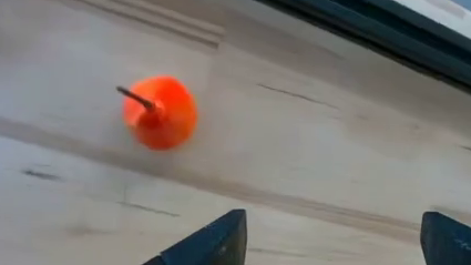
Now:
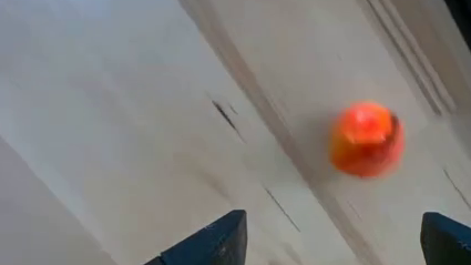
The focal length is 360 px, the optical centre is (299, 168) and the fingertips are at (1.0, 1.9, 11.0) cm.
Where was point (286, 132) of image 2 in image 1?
[97, 149]
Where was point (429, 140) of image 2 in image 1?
[224, 71]
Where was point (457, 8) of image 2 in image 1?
out of view
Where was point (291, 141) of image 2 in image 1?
[108, 153]
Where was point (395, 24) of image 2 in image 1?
[116, 2]
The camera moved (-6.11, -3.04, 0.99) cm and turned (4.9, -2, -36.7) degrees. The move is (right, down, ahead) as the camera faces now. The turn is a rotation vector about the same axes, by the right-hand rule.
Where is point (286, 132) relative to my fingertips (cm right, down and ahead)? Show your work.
Match in image 1: (97, 149)
Lens distortion: small
Corrected for the turn = (97, 149) rotated by (-4.9, 2, 36.7) degrees = (155, 68)
Parallax in x = 155 - 286 = -131 px
Pixels from centre = 155 - 299 = -144 px
Depth = (focal length × move right - pixels from centre × move ahead) / parallax = (360 × (-6.11) - (-144) × 0.99) / (-131) = (-2199.6 - (-142.56)) / (-131) = -2057.04 / (-131) = 15.7 cm
Right of the camera = (x - centre x) × depth / focal length = (286 - 299) × 15.7 / 360 = -0.6 cm
Down from the camera = (y - centre y) × depth / focal length = (132 - 168) × 15.7 / 360 = -1.6 cm
Offset = (right, down, depth) - fingertips = (-0.6, -1.6, 15.7) - (1.0, 1.9, 11.0) = (-1.6, -3.5, 4.7) cm
If I closed now, would that point be between the fingertips? no
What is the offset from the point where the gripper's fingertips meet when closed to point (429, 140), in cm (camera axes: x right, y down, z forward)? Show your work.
Match in image 1: (224, 71)
Lens distortion: small
Corrected for the turn = (224, 71) rotated by (-4.9, 2, 36.7) degrees = (299, 81)
Parallax in x = 299 - 429 = -130 px
Pixels from centre = 299 - 299 = 0 px
Depth = (focal length × move right - pixels from centre × move ahead) / parallax = (360 × (-6.11) - 0 × 0.99) / (-130) = (-2199.6 - 0) / (-130) = -2199.6 / (-130) = 16.9 cm
Right of the camera = (x - centre x) × depth / focal length = (429 - 299) × 16.9 / 360 = 6.1 cm
Down from the camera = (y - centre y) × depth / focal length = (140 - 168) × 16.9 / 360 = -1.3 cm
Offset = (right, down, depth) - fingertips = (6.1, -1.3, 16.9) - (1.0, 1.9, 11.0) = (5.1, -3.2, 5.9) cm
If I closed now, would that point be between the fingertips? no
